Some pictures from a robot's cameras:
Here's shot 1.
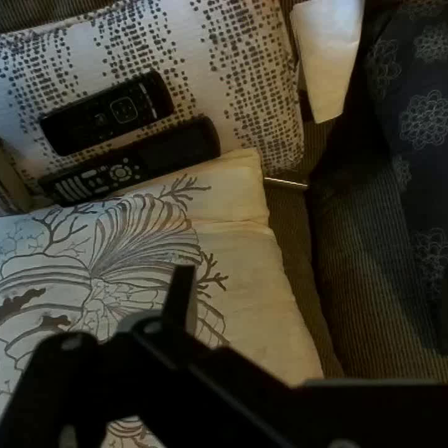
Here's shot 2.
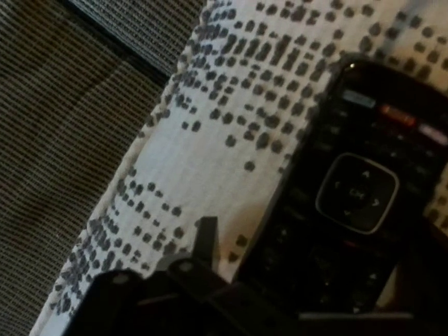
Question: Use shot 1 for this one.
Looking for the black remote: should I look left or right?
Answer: Left.

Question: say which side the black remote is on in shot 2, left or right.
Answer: Right.

